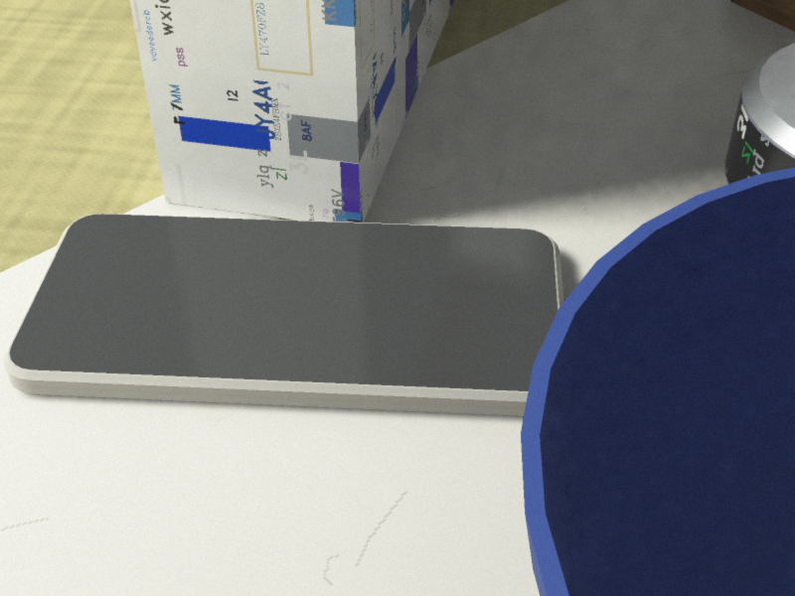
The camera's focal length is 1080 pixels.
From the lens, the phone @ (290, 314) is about 11.0 inches away.
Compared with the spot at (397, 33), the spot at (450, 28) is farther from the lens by 3.4 inches.
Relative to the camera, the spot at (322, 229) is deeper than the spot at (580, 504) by 4.4 inches.
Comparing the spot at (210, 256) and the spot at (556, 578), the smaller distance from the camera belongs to the spot at (556, 578).
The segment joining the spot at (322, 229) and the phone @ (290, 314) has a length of 1.4 inches.
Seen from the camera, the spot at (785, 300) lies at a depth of 9.3 inches.
